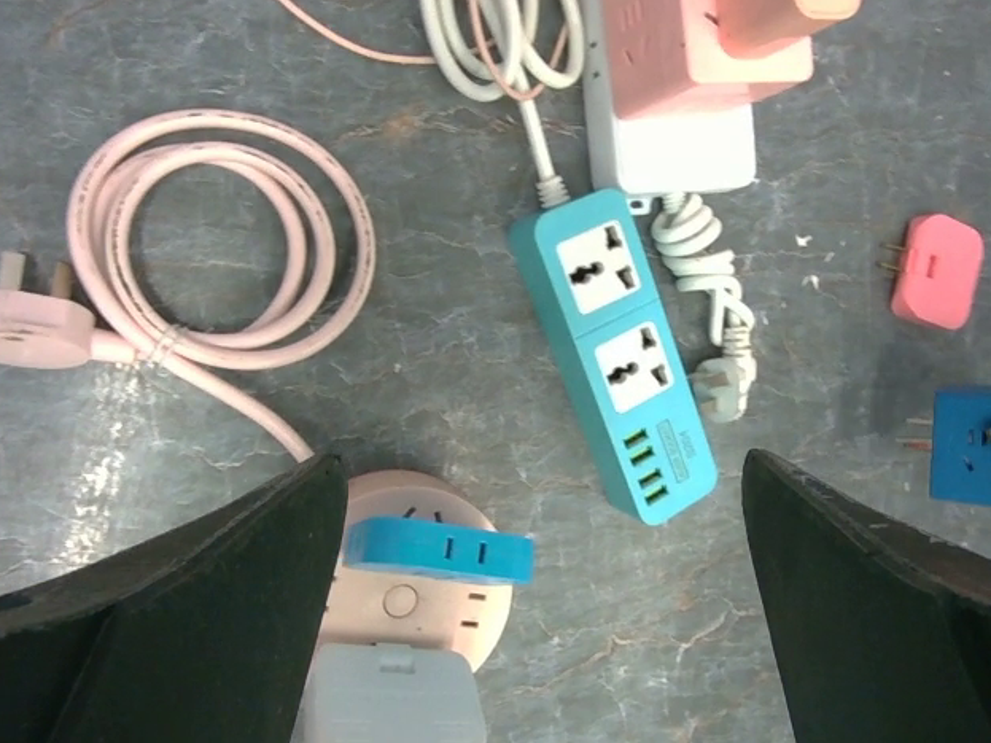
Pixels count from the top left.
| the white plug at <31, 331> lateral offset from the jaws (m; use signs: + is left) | 0.165 |
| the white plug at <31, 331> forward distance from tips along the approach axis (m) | 0.073 |
